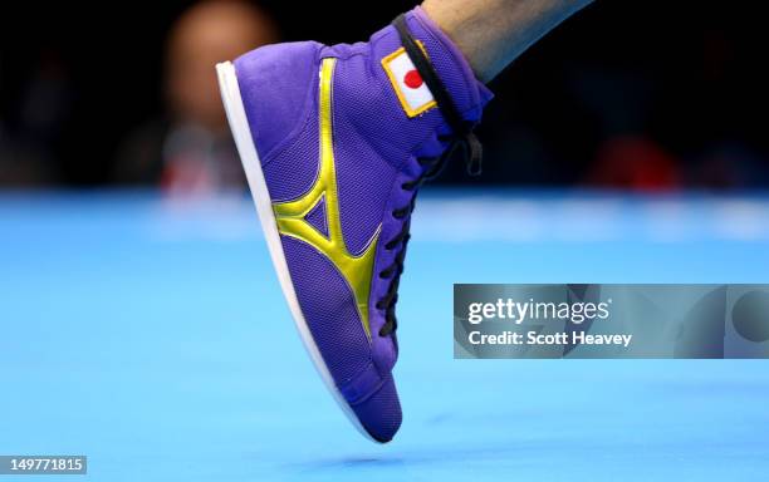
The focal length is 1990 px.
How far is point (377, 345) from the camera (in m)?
1.332
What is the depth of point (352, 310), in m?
1.328
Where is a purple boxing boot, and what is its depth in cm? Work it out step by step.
Pixel: (348, 185)
Opposite edges: (352, 45), (356, 426)
Size in pixels = sqrt((356 - 352)**2 + (426 - 45)**2) = 381 px
Physical size ~ 25.6 cm
Depth = focal length * physical size / size in pixels = 1990 * 25.6 / 381 = 133.7 cm
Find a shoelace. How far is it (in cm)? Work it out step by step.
Pixel: (426, 163)
Opposite edges: (388, 334), (403, 15)
Size in pixels = sqrt((403 - 388)**2 + (334 - 15)**2) = 319 px
Physical size ~ 21.6 cm
Depth = focal length * physical size / size in pixels = 1990 * 21.6 / 319 = 134.7 cm
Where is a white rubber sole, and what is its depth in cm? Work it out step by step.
Pixel: (273, 227)
Opposite edges: (216, 65), (378, 442)
Size in pixels = sqrt((378 - 216)**2 + (442 - 65)**2) = 410 px
Physical size ~ 27.8 cm
Depth = focal length * physical size / size in pixels = 1990 * 27.8 / 410 = 134.9 cm
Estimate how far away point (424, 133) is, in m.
1.330
